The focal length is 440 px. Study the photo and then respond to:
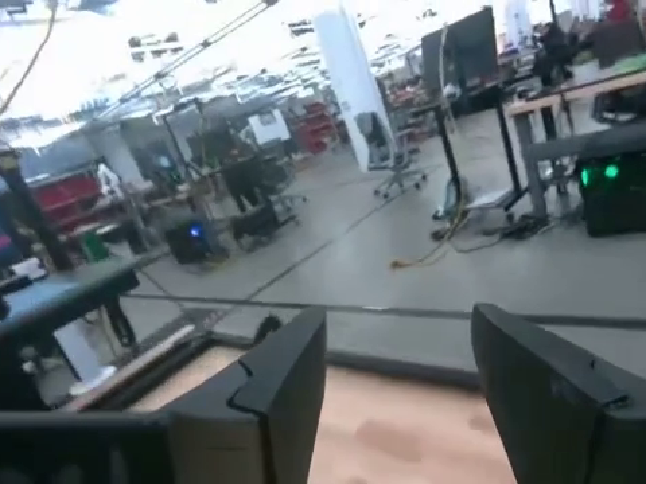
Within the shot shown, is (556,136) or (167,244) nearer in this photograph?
(556,136)

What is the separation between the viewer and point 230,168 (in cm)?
496.1

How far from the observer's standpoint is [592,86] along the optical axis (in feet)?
7.637

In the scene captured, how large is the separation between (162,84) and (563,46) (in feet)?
12.201

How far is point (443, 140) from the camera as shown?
132.16 inches

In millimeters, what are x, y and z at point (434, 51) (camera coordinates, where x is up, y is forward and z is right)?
(1352, 3050, 791)

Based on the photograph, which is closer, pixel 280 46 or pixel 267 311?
pixel 267 311

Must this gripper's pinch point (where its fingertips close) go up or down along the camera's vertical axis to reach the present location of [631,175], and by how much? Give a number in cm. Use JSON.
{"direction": "up", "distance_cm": 39.1}

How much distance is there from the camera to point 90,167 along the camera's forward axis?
4.436 meters

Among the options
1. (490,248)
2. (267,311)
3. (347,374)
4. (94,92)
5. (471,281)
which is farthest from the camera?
(94,92)

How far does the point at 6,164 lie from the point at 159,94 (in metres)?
3.567

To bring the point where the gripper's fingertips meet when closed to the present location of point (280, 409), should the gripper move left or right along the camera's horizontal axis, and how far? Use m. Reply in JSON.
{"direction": "left", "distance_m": 0.026}

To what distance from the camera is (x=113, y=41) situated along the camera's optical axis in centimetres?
435.0

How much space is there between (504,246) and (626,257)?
0.768 metres

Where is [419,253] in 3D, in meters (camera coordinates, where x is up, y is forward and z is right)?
(-0.084, 3.198, 0.716)

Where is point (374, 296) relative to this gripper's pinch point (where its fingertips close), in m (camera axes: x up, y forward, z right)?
(-0.333, 2.710, 0.321)

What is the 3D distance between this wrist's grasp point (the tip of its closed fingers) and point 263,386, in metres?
0.050

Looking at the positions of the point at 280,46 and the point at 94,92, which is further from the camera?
the point at 280,46

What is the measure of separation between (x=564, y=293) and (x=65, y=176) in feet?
14.400

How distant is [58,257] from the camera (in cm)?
146.8

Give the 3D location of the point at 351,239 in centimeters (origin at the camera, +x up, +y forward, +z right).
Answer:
(1.9, 406.8, 27.7)

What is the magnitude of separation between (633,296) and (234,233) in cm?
390.6

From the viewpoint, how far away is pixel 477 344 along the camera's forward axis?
9.9 cm

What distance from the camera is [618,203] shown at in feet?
7.803

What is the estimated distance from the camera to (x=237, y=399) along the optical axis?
0.204 ft

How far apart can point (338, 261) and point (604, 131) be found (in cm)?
211.3

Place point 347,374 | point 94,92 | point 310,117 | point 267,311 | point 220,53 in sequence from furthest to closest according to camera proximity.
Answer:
point 310,117
point 220,53
point 94,92
point 267,311
point 347,374
